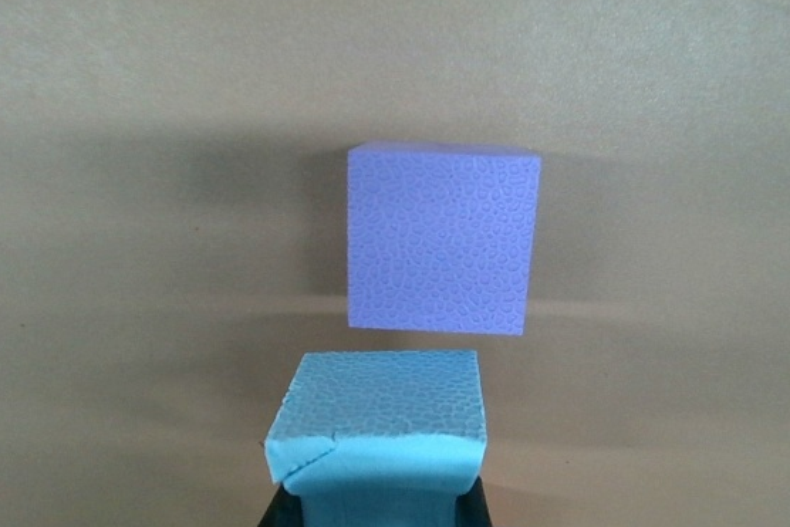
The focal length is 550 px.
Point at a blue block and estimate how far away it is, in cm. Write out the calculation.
Location: (378, 436)
Endpoints: (288, 489), (471, 486)
Size in the image = √((471 − 288)² + (489 − 486)²) = 183 px
Actual size ≈ 4.8 cm
Distance = focal length × actual size ÷ size in the image = 550 × 4.8 ÷ 183 = 14.4 cm
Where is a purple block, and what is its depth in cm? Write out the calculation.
Location: (441, 213)
Endpoints: (349, 233), (532, 242)
Size in the image = √((532 − 349)² + (242 − 233)²) = 183 px
Actual size ≈ 5.9 cm
Distance = focal length × actual size ÷ size in the image = 550 × 5.9 ÷ 183 = 17.7 cm
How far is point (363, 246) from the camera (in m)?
0.178
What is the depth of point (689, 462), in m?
0.272
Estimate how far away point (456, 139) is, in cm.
22.5
